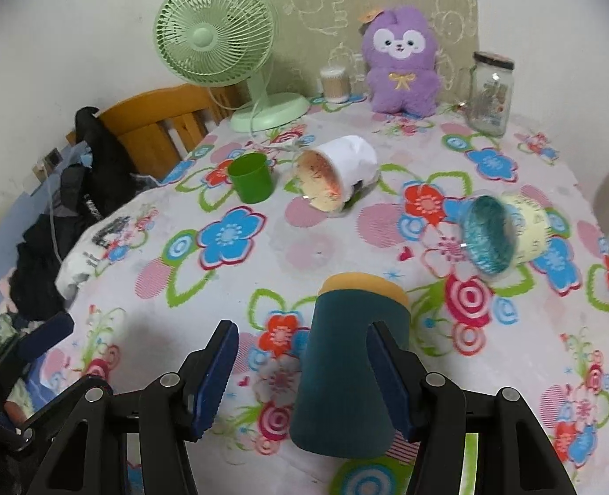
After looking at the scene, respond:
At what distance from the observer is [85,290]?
30.1 cm

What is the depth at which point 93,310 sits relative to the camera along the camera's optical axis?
0.892 feet

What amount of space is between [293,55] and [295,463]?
67.6 centimetres

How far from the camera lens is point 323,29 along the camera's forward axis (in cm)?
42.7

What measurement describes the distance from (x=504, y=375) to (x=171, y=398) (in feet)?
0.721

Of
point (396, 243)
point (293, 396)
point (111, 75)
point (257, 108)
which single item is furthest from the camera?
point (111, 75)

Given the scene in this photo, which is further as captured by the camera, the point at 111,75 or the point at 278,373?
the point at 111,75

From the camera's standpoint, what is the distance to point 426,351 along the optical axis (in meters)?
0.181

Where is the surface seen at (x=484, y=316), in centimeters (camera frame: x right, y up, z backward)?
(15.2, -5.6, -18.5)

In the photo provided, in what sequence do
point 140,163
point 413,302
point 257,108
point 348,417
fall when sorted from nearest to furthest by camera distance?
point 348,417 → point 413,302 → point 257,108 → point 140,163

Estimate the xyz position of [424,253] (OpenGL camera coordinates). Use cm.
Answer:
(11.4, -0.5, -23.8)

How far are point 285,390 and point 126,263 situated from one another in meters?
0.280

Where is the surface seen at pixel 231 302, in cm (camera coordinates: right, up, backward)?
(-6.9, -5.2, -24.5)

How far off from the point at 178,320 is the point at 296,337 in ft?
0.402

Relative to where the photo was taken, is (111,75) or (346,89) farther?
(111,75)

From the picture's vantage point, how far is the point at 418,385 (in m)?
0.074

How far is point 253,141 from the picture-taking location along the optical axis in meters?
0.454

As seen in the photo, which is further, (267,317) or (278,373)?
(267,317)

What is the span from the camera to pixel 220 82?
1.320 ft

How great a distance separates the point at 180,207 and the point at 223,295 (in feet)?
0.626

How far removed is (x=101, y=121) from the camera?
70.8 cm

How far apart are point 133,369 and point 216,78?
45.5cm

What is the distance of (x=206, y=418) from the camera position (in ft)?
0.224
